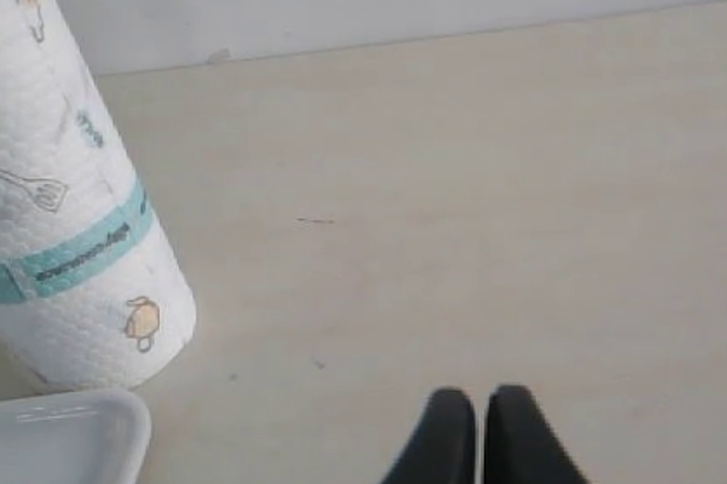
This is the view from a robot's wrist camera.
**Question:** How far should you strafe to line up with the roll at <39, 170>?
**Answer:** 6.6in left

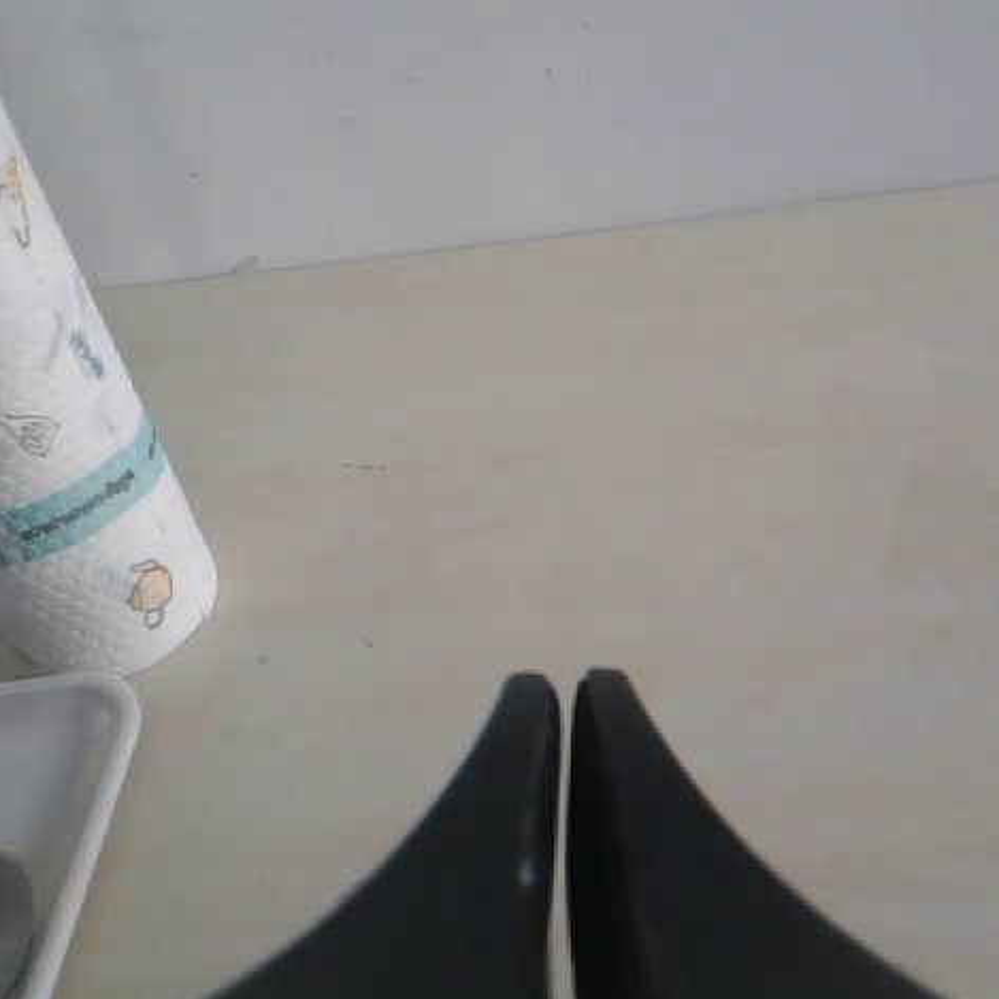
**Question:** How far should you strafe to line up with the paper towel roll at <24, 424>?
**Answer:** 6.7in left

